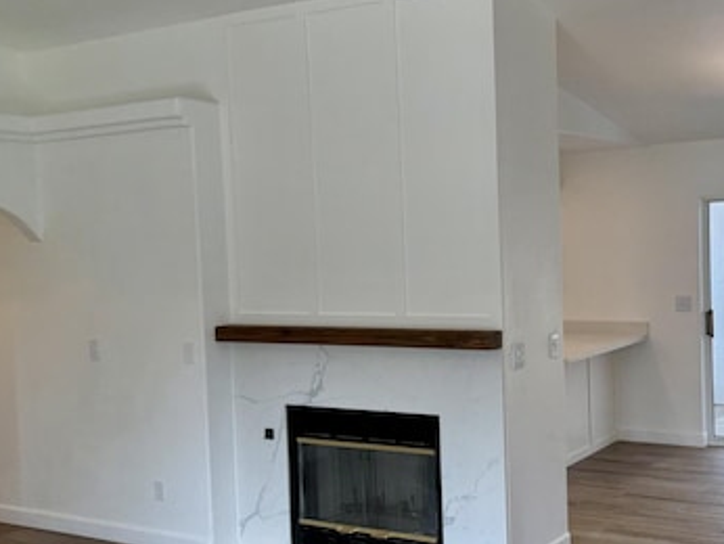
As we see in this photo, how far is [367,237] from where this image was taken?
15.7ft

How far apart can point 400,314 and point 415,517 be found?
40.1 inches

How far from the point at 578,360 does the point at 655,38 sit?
2.50 meters

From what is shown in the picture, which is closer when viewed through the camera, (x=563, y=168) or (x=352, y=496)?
(x=352, y=496)

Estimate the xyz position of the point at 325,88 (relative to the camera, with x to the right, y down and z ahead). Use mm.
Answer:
(-179, -930, 4881)

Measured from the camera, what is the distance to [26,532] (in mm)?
5878

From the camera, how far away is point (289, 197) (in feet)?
16.6

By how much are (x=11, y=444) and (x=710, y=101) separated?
4909 millimetres

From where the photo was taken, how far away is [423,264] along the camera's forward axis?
4.57 metres

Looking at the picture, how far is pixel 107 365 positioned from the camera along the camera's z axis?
5.57m

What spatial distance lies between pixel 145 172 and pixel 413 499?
7.47 ft

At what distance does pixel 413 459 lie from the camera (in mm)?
4704

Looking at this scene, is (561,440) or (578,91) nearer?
(561,440)

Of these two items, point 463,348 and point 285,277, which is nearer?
point 463,348

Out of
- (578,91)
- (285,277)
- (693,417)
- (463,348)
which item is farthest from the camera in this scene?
(693,417)

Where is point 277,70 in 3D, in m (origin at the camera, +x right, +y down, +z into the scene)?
(-0.43, -1.05, 5.05)

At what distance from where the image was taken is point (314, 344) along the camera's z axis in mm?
4831

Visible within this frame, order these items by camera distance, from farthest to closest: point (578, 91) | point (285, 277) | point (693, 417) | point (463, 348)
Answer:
point (693, 417), point (578, 91), point (285, 277), point (463, 348)

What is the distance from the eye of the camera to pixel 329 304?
4.92 meters

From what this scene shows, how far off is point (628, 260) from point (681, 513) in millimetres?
2535

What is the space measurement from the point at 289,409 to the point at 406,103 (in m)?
1.73

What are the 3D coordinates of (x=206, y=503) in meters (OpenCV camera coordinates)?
(-0.83, 1.25, 5.24)

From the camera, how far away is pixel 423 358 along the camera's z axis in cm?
462
